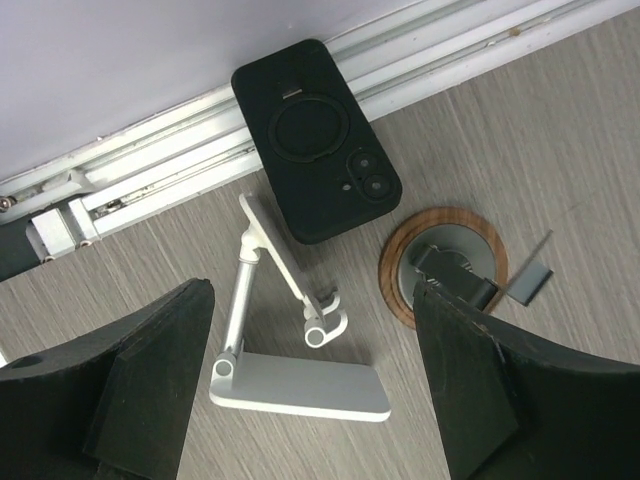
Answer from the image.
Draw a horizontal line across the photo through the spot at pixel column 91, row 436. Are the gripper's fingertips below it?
No

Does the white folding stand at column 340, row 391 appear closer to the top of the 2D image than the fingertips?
No

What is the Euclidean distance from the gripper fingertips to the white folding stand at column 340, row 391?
Around 0.122 meters

